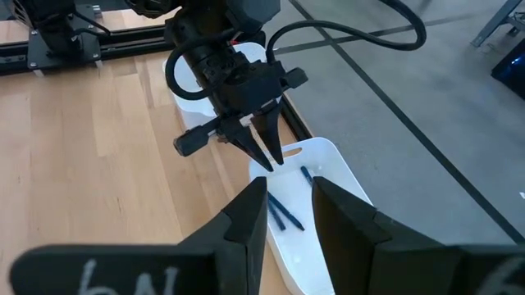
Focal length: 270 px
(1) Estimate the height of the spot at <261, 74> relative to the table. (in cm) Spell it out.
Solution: Twenty-two centimetres
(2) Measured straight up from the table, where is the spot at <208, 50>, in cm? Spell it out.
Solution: Twenty-two centimetres
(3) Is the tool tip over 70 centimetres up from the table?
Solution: No
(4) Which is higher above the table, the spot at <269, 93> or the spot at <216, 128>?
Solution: The spot at <269, 93>
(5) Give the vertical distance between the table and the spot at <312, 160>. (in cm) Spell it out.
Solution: Three centimetres
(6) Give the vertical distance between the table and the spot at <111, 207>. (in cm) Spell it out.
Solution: Zero centimetres
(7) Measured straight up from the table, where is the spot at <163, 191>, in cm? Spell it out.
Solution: Zero centimetres
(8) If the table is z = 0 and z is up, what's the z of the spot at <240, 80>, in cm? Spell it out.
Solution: Twenty-one centimetres
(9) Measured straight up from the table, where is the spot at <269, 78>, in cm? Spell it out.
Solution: Twenty-two centimetres
